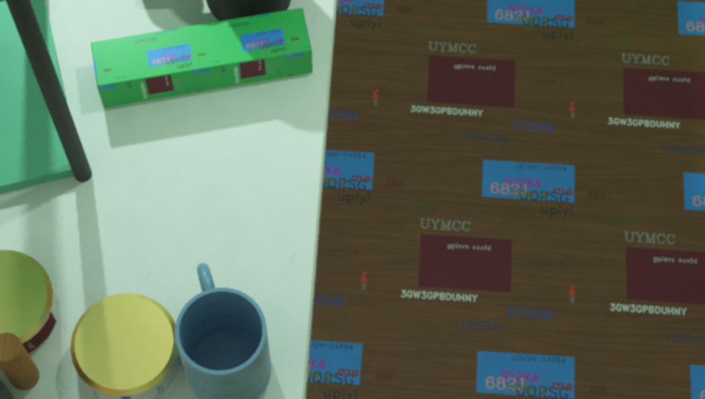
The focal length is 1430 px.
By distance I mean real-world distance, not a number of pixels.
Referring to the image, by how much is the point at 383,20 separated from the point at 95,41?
0.989 m

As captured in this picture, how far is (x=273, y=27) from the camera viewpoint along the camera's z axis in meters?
1.230

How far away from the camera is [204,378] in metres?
1.062

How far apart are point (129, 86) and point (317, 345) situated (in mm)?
807

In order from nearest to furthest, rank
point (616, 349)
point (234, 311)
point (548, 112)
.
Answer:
point (234, 311)
point (616, 349)
point (548, 112)

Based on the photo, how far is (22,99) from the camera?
1227 millimetres

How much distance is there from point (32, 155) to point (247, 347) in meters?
0.249

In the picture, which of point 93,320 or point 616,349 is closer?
point 93,320

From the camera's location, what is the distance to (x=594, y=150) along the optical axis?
6.823ft

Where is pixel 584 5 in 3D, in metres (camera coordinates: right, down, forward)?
(0.353, -0.296, 2.179)

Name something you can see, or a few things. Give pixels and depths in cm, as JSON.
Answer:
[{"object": "box", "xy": [202, 57], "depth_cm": 121.7}, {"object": "can", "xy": [125, 347], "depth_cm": 111.6}]

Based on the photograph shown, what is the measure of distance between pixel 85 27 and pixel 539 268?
0.919 m

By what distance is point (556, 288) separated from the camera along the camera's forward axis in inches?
78.39

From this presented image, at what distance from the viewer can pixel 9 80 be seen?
1.235 metres

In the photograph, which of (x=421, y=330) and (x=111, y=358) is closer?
(x=111, y=358)

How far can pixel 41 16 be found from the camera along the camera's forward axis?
1261mm

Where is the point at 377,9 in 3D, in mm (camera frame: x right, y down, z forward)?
(37, -289, 2171)

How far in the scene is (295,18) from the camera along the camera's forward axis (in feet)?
4.047
